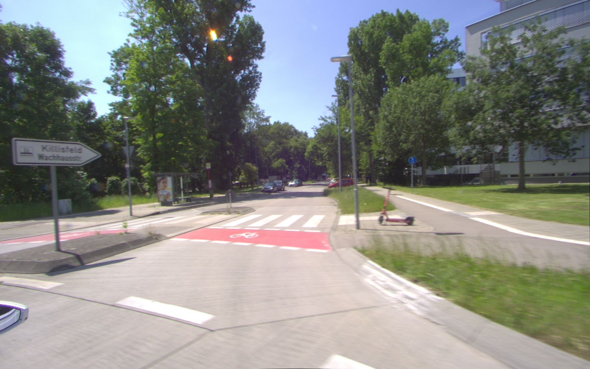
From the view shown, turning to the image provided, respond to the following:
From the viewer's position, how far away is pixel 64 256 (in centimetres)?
599

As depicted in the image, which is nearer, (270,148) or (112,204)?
(112,204)

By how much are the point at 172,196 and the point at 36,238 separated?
12.4m

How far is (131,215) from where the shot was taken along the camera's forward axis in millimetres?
16617

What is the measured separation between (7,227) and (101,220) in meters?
3.37

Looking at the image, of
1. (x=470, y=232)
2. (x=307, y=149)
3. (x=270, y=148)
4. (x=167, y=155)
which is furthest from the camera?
(x=270, y=148)

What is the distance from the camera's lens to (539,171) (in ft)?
92.2

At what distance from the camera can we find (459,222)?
9.61 meters

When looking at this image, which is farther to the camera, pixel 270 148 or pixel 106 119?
pixel 270 148

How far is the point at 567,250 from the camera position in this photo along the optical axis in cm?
585

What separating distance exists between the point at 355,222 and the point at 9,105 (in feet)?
71.6

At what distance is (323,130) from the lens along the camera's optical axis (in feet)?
163

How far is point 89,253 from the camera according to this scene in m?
6.22

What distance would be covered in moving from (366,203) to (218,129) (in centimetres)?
3001

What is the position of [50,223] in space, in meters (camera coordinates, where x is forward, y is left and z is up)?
(14.51, 11.78, -1.53)

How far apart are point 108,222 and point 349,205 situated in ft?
38.0

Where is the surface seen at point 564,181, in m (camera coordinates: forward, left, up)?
(26.84, -24.00, 0.77)

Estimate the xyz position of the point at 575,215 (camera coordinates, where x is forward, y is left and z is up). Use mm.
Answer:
(9364, -8680, -749)

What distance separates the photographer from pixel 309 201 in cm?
2380

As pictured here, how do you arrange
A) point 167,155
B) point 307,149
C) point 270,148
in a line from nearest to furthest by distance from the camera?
point 167,155 → point 307,149 → point 270,148

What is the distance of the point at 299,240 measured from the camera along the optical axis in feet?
26.6

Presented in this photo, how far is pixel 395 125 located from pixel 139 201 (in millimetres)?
27692

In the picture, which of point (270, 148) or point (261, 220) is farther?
point (270, 148)
